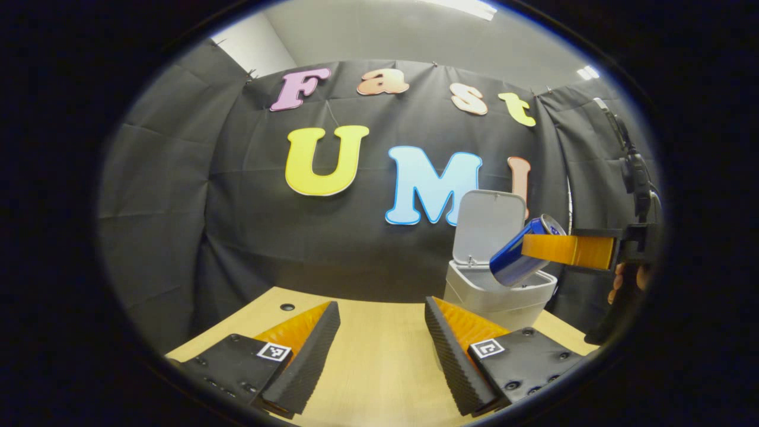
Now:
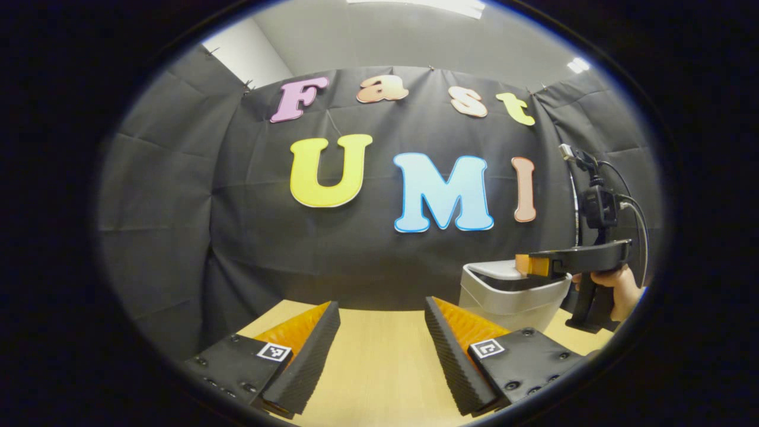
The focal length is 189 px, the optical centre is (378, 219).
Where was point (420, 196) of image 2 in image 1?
[413, 189]
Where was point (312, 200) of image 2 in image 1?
[306, 188]
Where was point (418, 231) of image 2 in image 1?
[408, 224]
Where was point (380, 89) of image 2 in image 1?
[381, 82]
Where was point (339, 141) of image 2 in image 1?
[336, 131]
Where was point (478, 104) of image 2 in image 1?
[478, 102]
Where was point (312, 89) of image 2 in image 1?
[313, 79]
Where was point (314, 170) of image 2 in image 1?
[310, 159]
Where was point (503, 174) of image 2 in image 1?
[499, 173]
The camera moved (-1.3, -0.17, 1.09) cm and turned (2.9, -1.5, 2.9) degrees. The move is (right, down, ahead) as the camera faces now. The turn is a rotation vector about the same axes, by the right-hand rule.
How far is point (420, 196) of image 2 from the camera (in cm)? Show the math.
Match in image 1: (413, 189)
Lens distortion: small
Corrected for the turn = (413, 189) rotated by (-2.9, 1.5, -2.9) degrees = (417, 197)
Shift in x = 417 - 420 = -3 px, too small to triangulate
Depth ≈ 70.1 cm
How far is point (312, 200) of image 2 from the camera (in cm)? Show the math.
Match in image 1: (306, 188)
Lens distortion: small
Corrected for the turn = (306, 188) rotated by (-2.9, 1.5, -2.9) degrees = (311, 201)
Shift in x = 311 - 312 = -1 px, too small to triangulate
Depth ≈ 72.0 cm
